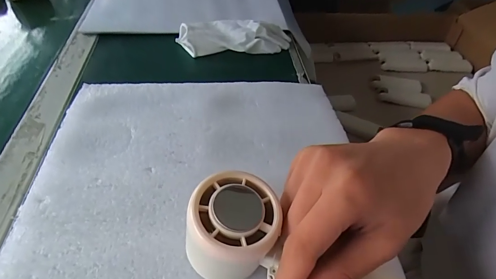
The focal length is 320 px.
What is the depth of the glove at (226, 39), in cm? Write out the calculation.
Edges: (175, 41), (288, 36)
True size ≈ 16.5 cm
Size in the image = √((288 - 175)² + (41 - 36)²) = 113 px
Distance = focal length × true size / size in the image = 320 × 16.5 / 113 = 46.7 cm
